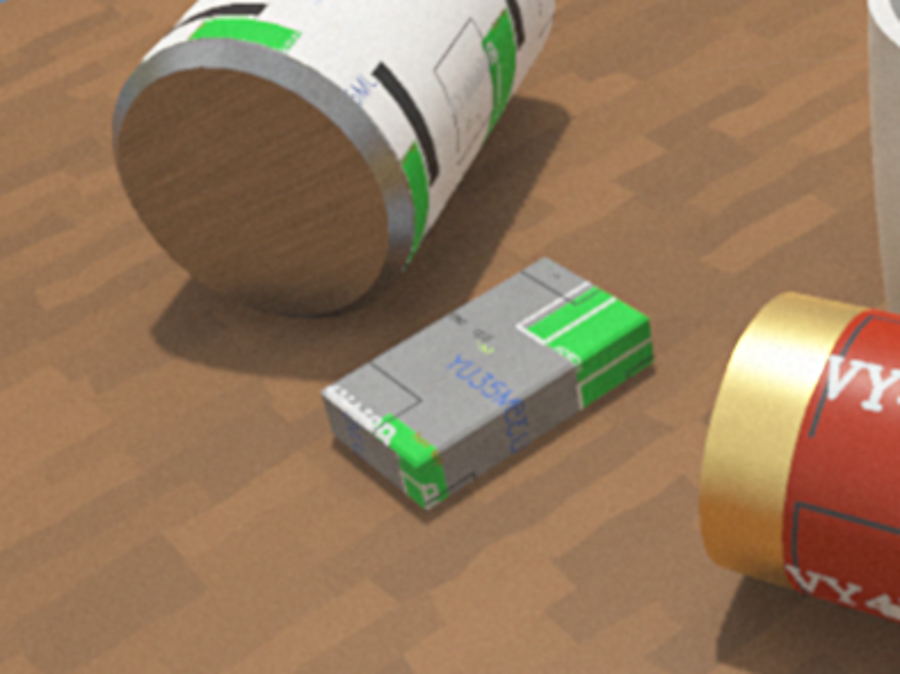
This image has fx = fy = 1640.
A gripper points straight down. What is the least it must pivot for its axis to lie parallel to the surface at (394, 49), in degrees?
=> 40 degrees
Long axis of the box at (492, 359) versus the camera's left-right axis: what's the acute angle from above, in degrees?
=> 37 degrees
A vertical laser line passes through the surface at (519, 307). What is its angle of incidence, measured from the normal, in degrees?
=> 0 degrees
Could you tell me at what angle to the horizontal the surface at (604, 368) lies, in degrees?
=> 90 degrees
